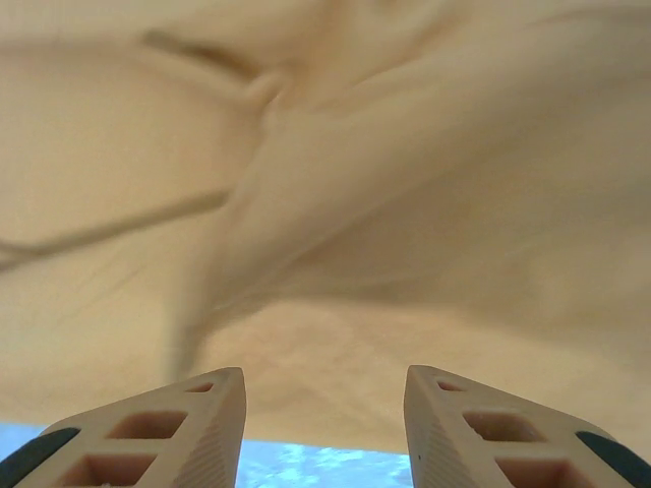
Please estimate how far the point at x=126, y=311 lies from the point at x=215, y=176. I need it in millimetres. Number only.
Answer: 70
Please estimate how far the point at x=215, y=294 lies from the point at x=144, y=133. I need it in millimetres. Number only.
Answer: 69
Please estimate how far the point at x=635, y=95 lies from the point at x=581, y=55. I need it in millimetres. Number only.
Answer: 23
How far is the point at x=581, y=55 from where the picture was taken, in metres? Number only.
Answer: 0.136
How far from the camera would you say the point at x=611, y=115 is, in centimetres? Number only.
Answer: 13.7
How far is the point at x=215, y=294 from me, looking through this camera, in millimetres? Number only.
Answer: 163
